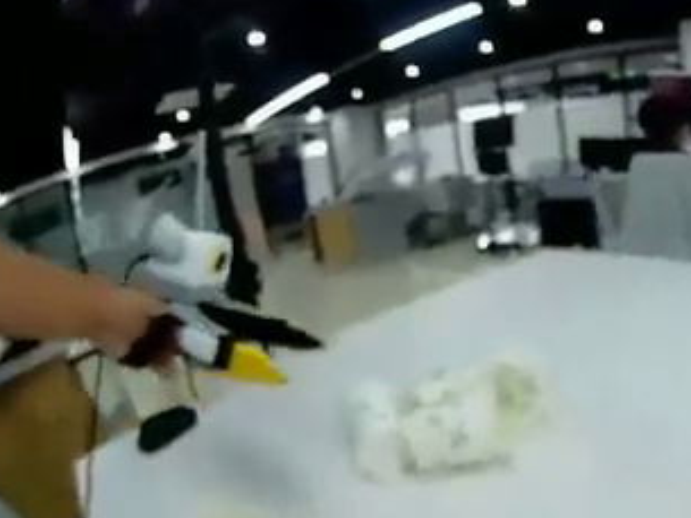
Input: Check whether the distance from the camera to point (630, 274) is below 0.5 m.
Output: no
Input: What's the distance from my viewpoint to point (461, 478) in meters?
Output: 0.377
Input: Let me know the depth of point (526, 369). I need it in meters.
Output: 0.393
